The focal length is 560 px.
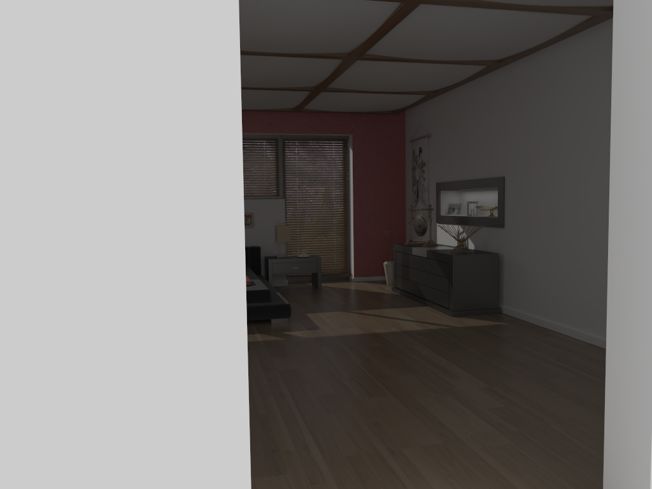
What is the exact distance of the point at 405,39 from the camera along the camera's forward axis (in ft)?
13.9

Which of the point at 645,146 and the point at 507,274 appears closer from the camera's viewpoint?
the point at 645,146

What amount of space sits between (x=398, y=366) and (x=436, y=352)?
48 centimetres

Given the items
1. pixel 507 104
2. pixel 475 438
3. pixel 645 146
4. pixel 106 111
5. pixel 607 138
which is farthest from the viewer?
pixel 507 104

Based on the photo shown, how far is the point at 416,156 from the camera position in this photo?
25.5 feet

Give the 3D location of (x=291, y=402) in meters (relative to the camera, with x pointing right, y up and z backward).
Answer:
(-0.20, -0.90, -3.22)

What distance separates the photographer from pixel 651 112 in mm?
1660

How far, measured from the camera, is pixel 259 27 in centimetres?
383

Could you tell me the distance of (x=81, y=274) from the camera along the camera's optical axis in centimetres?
130

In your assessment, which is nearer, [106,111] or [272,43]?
[106,111]

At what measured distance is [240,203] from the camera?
1373 mm

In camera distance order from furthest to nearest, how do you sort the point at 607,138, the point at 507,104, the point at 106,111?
the point at 507,104 → the point at 607,138 → the point at 106,111

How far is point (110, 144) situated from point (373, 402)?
2338mm

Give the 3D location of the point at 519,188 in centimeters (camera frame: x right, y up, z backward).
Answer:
(184, 53, -537)

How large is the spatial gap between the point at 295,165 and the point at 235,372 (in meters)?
6.78

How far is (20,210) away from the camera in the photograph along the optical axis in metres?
1.26

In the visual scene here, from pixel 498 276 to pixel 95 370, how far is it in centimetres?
489

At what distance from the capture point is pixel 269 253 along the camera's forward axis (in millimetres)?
7737

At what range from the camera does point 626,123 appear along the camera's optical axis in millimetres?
1756

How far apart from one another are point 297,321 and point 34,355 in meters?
4.18

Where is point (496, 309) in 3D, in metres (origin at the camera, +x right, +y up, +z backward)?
(1.71, -0.65, -5.66)

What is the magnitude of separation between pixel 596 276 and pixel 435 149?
324 centimetres

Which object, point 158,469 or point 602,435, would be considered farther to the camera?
point 602,435
